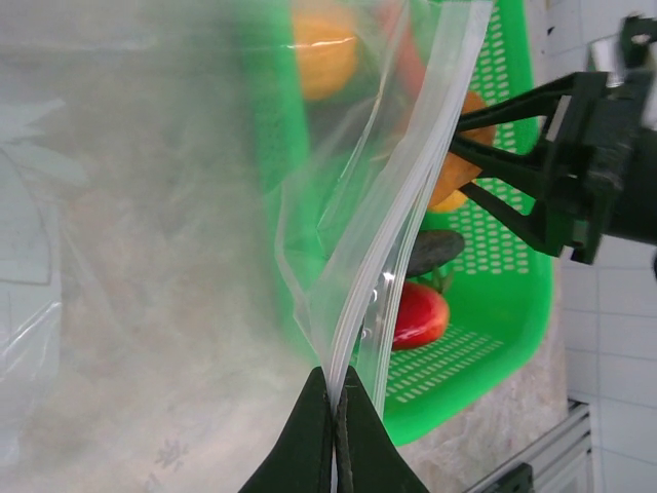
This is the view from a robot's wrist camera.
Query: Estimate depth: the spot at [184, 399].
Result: 25.4 centimeters
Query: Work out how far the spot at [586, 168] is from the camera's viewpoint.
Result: 19.3 centimeters
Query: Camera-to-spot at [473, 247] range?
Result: 38.9 centimeters
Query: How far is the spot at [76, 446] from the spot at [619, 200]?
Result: 31.0 centimeters
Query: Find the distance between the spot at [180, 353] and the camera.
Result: 25.3 centimeters
